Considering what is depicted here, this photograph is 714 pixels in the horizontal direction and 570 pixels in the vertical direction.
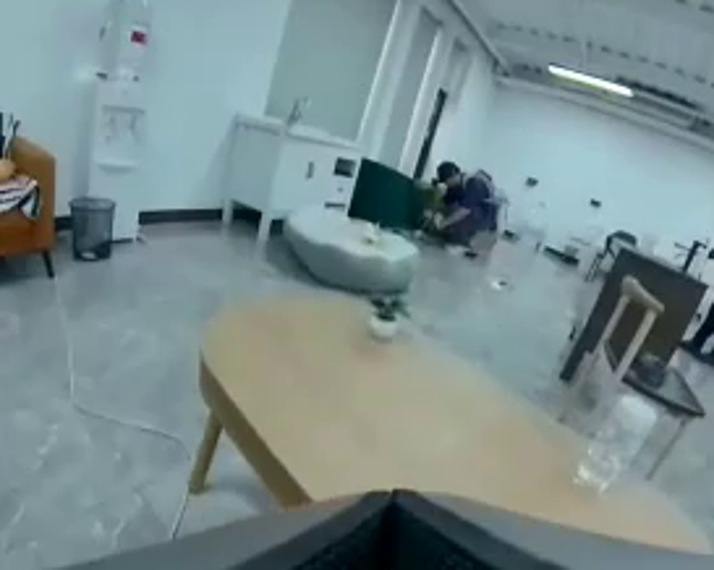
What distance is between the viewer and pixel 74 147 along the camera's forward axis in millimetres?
1828

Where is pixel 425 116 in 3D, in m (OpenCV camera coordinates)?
(0.825, -2.108, 4.619)

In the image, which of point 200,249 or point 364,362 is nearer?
point 364,362

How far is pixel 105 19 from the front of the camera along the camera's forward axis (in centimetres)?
157.0

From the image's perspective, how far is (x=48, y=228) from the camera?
1.344 metres

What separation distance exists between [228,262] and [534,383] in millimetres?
1737

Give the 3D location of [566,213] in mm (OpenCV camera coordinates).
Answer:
(2679, -947, 4608)

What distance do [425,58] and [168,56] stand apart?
309.6 centimetres

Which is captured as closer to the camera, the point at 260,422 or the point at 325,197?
the point at 260,422

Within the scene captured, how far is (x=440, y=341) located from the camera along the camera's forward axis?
1.928 m

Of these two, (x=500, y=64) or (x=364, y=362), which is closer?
(x=364, y=362)

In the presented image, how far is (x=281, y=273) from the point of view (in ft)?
7.261

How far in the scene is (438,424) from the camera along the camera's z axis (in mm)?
601

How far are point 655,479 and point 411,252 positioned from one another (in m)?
1.788

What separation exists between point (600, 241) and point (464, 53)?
2.984 metres

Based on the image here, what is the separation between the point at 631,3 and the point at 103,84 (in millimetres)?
3893

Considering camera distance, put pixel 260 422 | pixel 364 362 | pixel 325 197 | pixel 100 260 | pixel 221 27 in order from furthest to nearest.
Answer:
pixel 325 197
pixel 221 27
pixel 100 260
pixel 364 362
pixel 260 422

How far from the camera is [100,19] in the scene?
162.3cm

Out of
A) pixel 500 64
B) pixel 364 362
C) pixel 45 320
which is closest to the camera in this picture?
pixel 364 362

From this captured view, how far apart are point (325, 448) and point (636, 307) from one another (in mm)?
1724

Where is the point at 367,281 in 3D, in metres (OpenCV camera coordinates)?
(0.057, -0.023, 2.201)

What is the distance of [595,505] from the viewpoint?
0.484m

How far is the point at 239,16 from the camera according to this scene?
2240 millimetres
